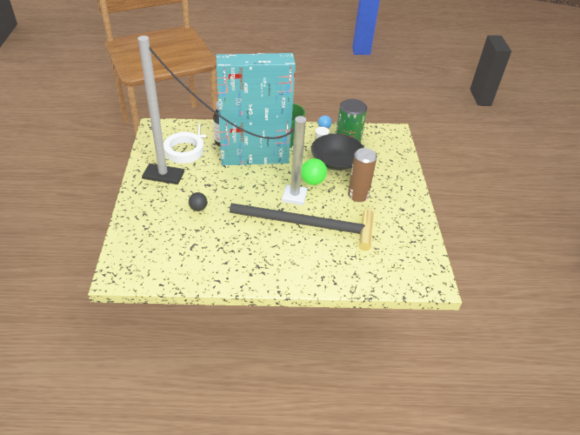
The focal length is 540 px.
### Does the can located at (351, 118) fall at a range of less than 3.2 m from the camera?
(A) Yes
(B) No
A

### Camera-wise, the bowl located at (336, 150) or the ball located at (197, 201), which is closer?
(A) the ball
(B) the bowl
A

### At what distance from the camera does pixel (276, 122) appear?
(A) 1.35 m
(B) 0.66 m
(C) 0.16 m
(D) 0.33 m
A

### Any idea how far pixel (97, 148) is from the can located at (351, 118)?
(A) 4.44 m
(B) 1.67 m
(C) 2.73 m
B

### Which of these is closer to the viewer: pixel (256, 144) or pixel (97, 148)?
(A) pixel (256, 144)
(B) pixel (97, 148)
A

